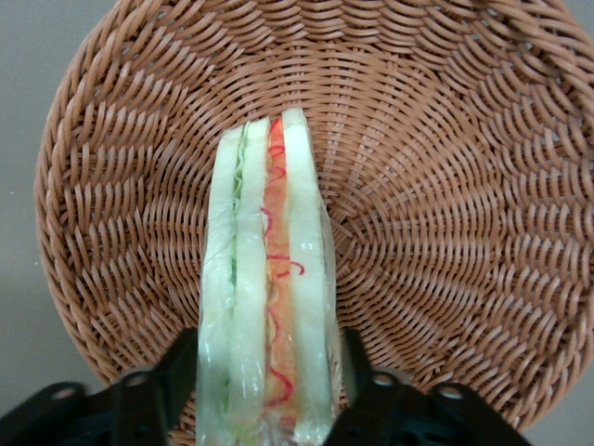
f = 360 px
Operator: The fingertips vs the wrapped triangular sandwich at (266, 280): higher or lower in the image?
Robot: lower
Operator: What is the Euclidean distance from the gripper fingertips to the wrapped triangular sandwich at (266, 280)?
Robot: around 1.6 inches
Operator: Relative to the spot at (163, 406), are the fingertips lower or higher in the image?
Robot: higher
